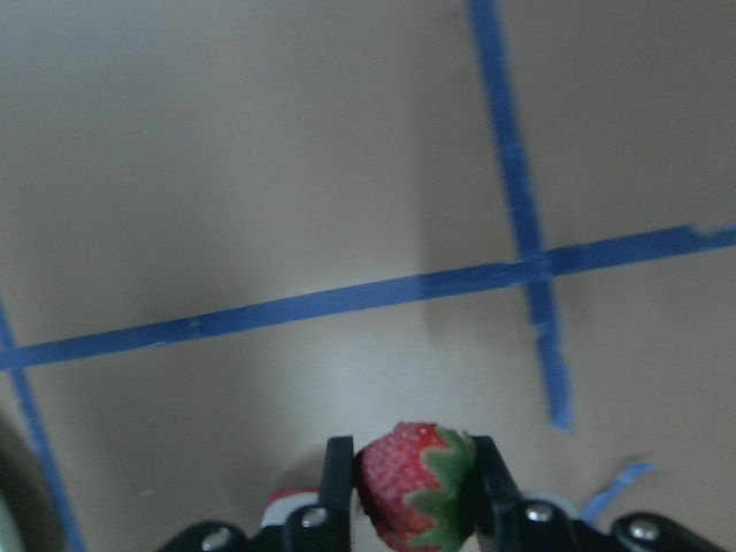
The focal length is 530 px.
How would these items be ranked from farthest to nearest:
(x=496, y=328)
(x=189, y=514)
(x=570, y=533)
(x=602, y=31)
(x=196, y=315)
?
1. (x=189, y=514)
2. (x=196, y=315)
3. (x=496, y=328)
4. (x=602, y=31)
5. (x=570, y=533)

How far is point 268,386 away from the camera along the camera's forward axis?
0.222 m

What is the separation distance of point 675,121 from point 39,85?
239 millimetres

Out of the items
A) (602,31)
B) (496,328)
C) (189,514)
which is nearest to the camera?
(602,31)

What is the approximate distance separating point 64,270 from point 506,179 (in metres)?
0.188

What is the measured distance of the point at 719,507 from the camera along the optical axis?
0.196 meters

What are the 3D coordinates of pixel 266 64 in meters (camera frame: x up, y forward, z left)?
(0.078, 0.196, 0.038)

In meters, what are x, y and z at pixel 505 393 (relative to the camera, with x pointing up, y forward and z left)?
(-0.044, 0.203, -0.052)

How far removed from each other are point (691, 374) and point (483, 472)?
0.334ft

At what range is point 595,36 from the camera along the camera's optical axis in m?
0.173

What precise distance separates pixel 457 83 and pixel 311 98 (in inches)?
2.07

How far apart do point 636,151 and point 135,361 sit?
0.214m

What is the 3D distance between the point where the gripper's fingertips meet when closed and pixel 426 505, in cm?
3.5

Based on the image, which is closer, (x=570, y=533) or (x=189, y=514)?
(x=570, y=533)

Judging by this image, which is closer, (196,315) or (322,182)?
(322,182)

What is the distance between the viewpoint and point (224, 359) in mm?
224

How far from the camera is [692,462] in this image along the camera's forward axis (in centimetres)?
19.5

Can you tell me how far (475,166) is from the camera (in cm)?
18.8

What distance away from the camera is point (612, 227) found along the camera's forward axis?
184 millimetres

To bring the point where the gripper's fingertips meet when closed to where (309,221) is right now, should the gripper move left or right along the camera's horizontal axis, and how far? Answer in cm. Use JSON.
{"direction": "left", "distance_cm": 3.5}

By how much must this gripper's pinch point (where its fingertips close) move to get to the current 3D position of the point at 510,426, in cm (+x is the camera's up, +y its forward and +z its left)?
(0.1, 4.5, -4.2)

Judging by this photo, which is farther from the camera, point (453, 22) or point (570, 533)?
point (453, 22)

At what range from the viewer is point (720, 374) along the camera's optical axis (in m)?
0.187

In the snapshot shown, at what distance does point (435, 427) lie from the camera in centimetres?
13.7

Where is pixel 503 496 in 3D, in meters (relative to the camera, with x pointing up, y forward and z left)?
(-0.050, 0.122, -0.030)

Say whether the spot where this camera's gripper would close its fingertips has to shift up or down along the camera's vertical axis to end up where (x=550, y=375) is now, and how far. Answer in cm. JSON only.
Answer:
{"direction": "up", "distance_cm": 2.1}

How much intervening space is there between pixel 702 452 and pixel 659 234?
3.25 inches
